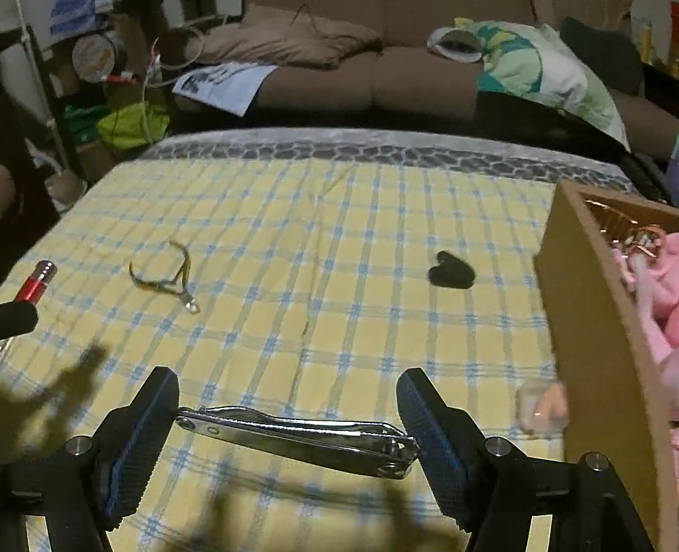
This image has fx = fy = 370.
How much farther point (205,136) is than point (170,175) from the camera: 0.102 m.
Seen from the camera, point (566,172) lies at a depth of 0.458 m.
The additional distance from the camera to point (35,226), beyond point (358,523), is 0.542 m.
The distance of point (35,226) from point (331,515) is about 0.969 m.
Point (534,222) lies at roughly 0.361 m from the camera.
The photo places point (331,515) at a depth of 0.167 m.
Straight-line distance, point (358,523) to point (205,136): 0.579 m.
